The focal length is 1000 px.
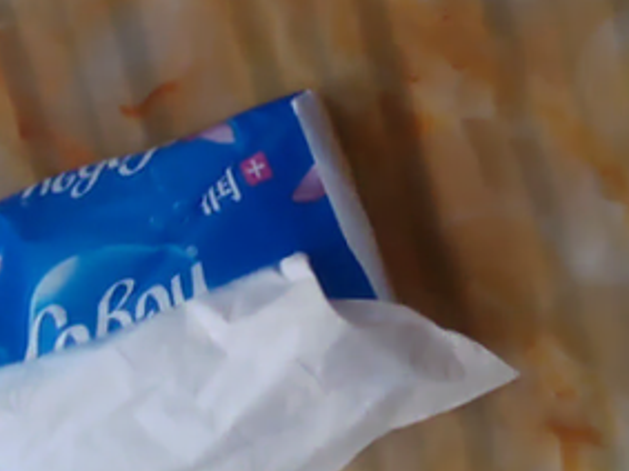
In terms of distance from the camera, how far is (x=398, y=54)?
0.333m

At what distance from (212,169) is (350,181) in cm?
4.2

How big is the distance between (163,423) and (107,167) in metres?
0.080

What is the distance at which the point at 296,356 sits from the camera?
0.936 ft

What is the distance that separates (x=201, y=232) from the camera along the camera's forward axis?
11.35 inches

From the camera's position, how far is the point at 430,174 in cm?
33.6

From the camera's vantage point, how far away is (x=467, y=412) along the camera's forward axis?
1.127 ft

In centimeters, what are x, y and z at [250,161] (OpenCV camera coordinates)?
(-1.9, -2.2, 29.1)

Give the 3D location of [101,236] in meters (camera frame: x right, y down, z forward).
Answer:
(-0.063, 0.000, 0.296)

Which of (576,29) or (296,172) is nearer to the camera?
(296,172)

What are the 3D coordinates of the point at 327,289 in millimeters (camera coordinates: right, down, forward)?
(4, 16, 291)

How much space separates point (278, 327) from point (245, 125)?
62 mm

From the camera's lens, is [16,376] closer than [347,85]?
Yes

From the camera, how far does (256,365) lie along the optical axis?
0.943 ft

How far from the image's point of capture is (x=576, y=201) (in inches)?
13.23

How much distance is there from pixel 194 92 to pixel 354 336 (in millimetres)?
106

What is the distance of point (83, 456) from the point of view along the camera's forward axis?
29.6 centimetres

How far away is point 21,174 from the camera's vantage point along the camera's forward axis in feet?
1.116

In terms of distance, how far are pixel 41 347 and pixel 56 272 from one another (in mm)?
22

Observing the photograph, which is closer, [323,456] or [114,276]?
[114,276]

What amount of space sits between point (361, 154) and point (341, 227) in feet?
0.157
